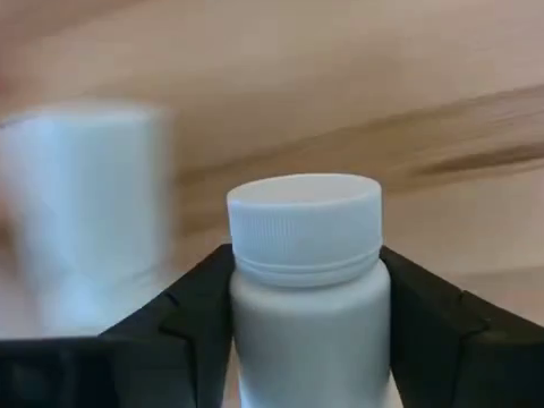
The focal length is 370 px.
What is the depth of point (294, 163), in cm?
13.2
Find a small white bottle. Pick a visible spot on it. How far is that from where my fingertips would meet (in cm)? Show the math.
Where the fingertips would meet: at (312, 266), depth ~ 10.9 cm
Small white bottle: at (312, 283), depth ~ 7.5 cm
Forward = object depth - fingertip depth = 7.5 - 10.9 = -3.4 cm
Right of the fingertips ~ -0.3 cm
Down from the fingertips ~ -0.2 cm
Distance = sqrt(forward**2 + right**2 + down**2) = sqrt((-3.4)**2 + (-0.3)**2 + (-0.2)**2) = 3.4 cm
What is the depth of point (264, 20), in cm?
11.9
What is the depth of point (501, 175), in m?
0.118
